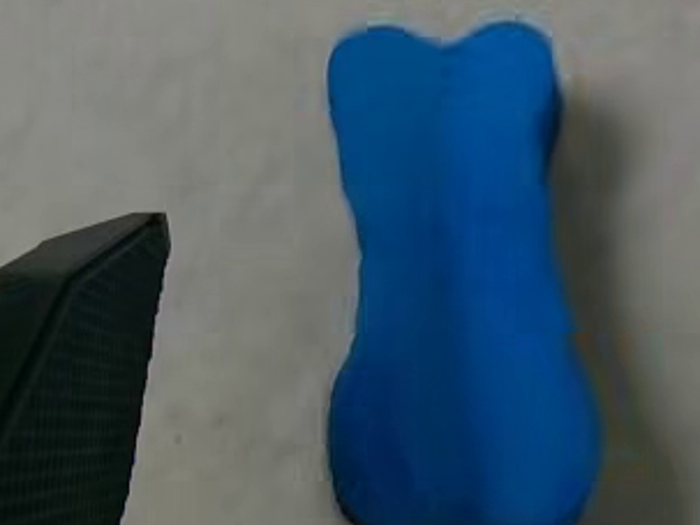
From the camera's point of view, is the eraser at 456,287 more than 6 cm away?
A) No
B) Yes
B
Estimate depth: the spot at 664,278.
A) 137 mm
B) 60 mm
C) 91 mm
A
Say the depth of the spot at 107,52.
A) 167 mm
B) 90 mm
A
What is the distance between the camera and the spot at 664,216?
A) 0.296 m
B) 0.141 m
B
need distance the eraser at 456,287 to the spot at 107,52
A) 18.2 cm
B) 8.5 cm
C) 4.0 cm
B
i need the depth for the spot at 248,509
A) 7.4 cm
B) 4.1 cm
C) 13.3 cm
C
